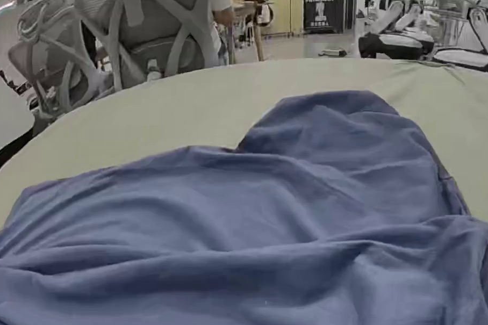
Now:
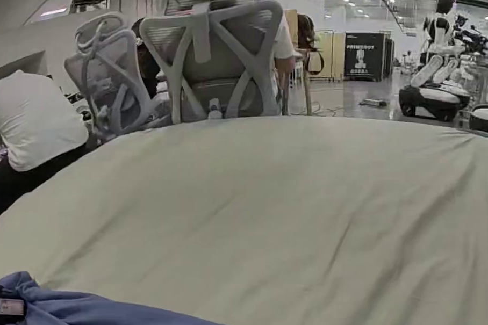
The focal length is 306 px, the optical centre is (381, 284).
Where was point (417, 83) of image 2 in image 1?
[377, 30]
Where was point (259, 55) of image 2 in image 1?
[195, 10]
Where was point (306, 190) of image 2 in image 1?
[219, 126]
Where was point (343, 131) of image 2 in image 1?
[278, 71]
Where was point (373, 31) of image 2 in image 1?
out of view
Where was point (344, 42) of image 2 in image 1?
out of view
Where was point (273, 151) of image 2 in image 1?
[200, 98]
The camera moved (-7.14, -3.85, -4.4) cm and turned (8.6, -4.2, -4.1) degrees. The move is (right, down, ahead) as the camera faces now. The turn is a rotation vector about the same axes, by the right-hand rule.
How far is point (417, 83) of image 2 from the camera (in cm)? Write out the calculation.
Match in image 1: (377, 30)
Lens distortion: too large to triangulate
Depth: about 306.2 cm
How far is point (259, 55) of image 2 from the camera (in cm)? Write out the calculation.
Match in image 1: (195, 10)
Lens distortion: too large to triangulate
Depth: about 85.0 cm
